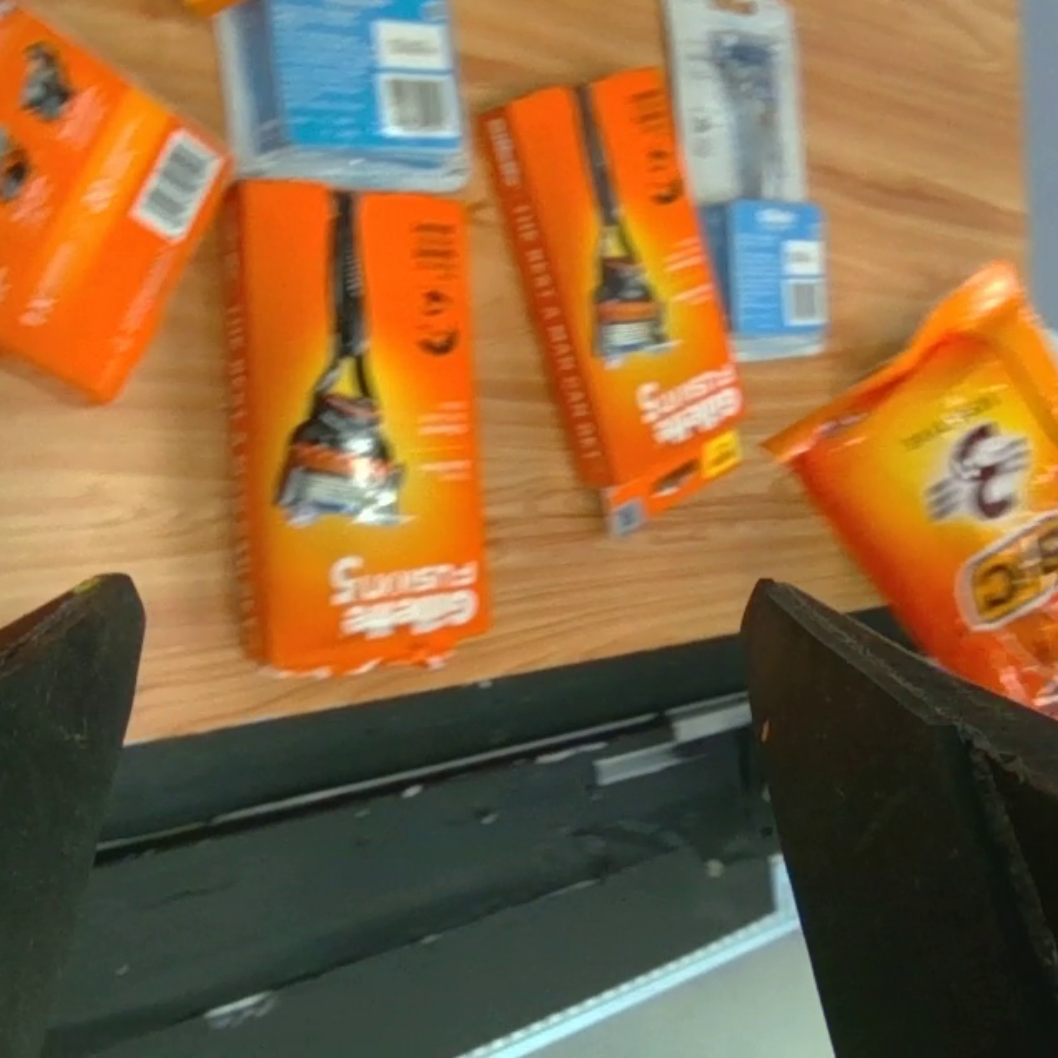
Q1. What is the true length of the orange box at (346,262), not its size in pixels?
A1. Around 17.9 centimetres.

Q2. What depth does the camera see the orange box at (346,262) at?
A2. Around 40.3 centimetres.

